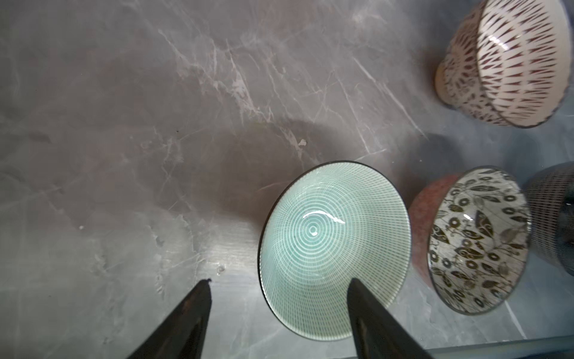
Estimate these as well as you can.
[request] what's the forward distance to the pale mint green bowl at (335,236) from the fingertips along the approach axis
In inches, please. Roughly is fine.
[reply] 3 inches
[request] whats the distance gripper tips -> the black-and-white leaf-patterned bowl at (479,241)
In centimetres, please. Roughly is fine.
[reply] 23 centimetres
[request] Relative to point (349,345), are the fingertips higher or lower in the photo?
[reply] higher
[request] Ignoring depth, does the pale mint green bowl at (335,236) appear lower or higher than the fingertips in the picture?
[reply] higher
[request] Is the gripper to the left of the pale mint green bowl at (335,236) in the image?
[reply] yes
